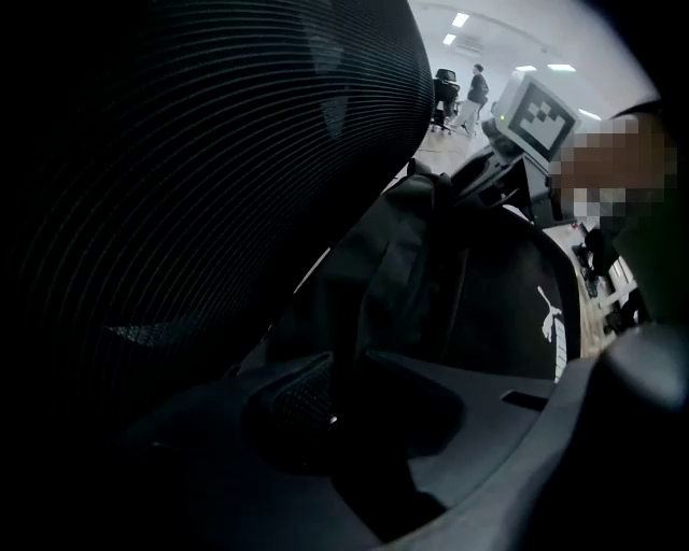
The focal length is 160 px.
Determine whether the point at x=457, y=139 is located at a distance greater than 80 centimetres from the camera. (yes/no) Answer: Yes
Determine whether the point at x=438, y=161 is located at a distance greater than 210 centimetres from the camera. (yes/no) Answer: No
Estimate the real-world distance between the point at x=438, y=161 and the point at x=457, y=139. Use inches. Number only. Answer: 63.1
